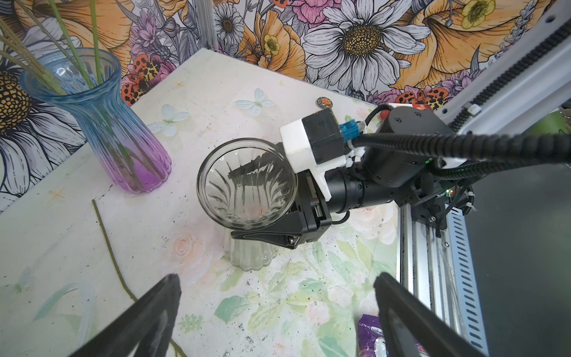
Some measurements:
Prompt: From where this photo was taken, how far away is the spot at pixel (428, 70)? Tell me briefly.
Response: The range from the camera to the spot at pixel (428, 70) is 23.2 inches.

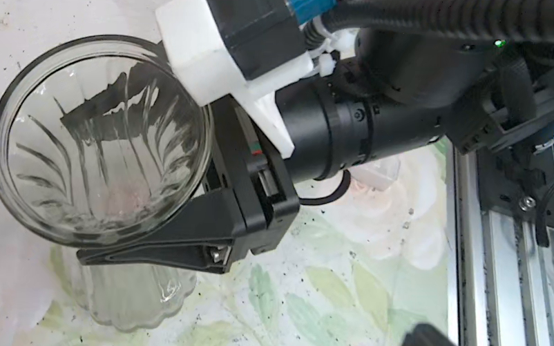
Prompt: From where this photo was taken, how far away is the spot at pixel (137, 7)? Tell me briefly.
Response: The range from the camera to the spot at pixel (137, 7) is 20.0 inches.

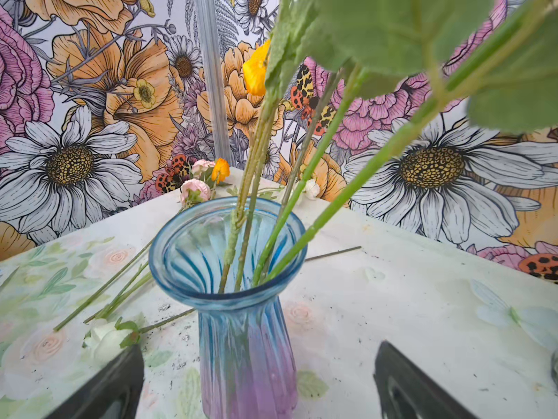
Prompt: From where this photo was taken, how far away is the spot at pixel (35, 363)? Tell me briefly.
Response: The range from the camera to the spot at pixel (35, 363) is 11.1 inches.

